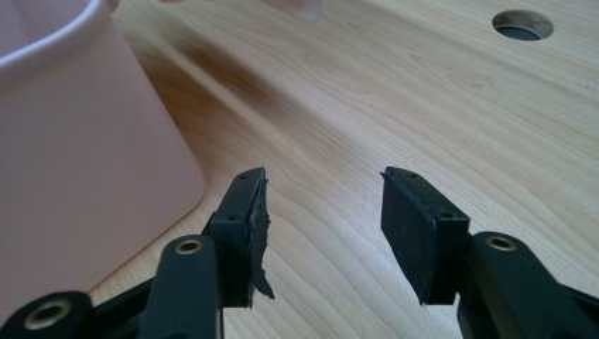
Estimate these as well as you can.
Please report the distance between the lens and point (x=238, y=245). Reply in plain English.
Relative to the camera, point (x=238, y=245) sits at a depth of 7.3 centimetres.
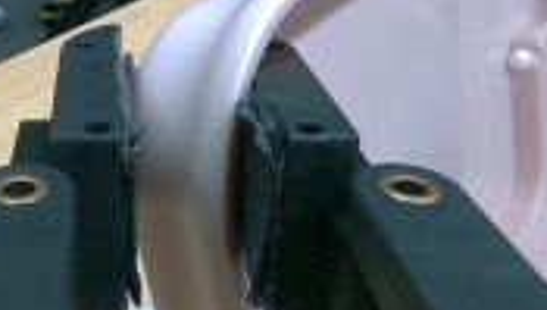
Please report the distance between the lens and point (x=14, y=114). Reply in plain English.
Relative to the camera, point (x=14, y=114) sits at a depth of 45.3 centimetres.
